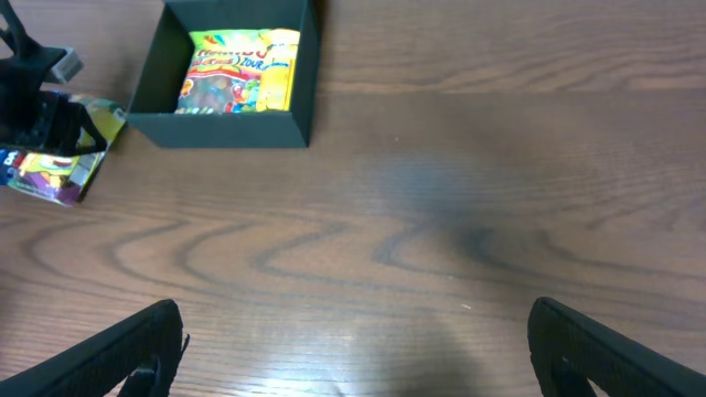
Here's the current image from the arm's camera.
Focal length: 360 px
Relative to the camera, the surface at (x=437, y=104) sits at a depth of 45.6 cm.
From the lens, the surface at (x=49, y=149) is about 38.4 cm away.
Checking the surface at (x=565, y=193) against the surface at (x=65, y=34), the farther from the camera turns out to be the surface at (x=65, y=34).
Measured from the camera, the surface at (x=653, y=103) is 42.3 cm away.
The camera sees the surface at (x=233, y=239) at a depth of 41.8 cm.
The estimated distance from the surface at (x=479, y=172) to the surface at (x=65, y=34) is 68.4 cm.
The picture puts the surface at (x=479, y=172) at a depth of 41.5 cm.
